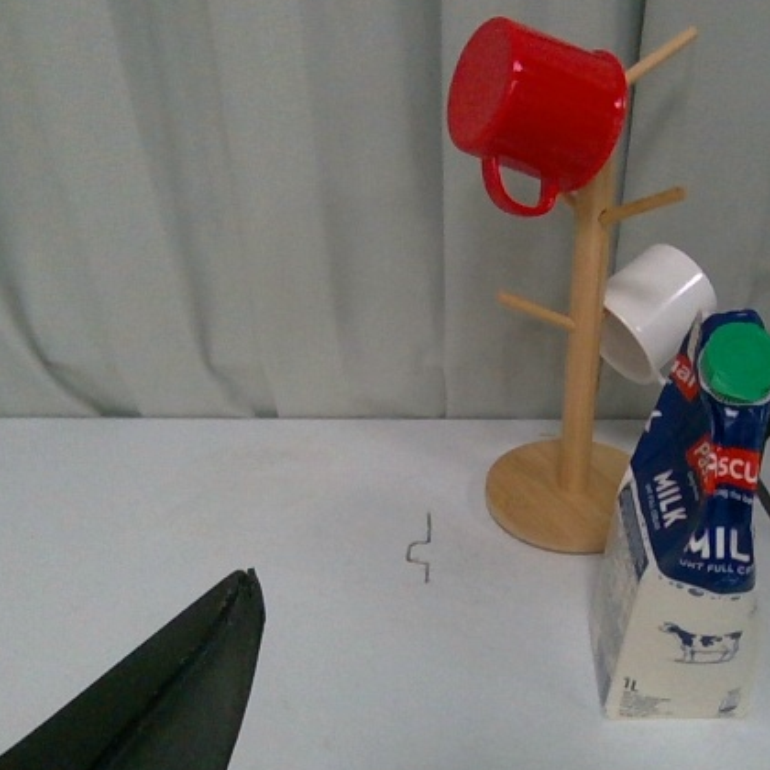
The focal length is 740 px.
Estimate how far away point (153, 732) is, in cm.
7.3
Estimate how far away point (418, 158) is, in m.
0.49
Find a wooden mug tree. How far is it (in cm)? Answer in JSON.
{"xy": [552, 486], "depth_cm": 52.8}
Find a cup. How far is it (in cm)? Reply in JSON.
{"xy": [538, 101], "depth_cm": 34.5}
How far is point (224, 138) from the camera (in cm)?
47.7
